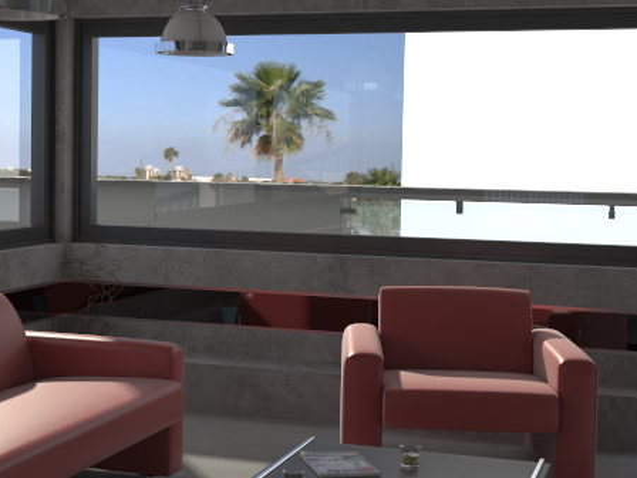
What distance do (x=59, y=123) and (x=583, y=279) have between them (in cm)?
351

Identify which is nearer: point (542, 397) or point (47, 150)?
point (542, 397)

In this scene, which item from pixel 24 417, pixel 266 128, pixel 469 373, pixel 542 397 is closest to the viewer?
pixel 24 417

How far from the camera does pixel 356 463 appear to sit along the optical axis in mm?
4779

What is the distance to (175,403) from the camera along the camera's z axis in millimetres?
5819

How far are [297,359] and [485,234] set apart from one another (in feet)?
4.58

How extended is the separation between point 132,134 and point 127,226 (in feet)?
2.02

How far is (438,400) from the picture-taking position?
5.86 m

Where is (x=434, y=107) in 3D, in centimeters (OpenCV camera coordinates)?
(71, -81, 777)

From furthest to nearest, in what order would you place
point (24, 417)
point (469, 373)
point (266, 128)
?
point (266, 128) > point (469, 373) > point (24, 417)

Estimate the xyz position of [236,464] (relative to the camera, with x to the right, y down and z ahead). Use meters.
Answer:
(-0.42, 1.15, 6.45)

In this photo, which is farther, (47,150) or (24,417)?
(47,150)

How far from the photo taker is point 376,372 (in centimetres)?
593

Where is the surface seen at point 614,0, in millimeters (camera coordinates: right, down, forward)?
(1675, -1351, 7258)

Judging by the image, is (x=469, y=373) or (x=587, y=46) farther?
(x=587, y=46)

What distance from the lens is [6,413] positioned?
16.7 feet

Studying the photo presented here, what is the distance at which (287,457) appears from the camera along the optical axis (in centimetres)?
484

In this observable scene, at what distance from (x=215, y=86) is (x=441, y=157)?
1.55 metres

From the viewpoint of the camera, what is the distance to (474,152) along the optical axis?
7718mm

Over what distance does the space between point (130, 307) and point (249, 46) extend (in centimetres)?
187

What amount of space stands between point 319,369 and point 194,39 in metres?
2.39

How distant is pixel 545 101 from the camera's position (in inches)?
299

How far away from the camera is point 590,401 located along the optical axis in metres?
5.93
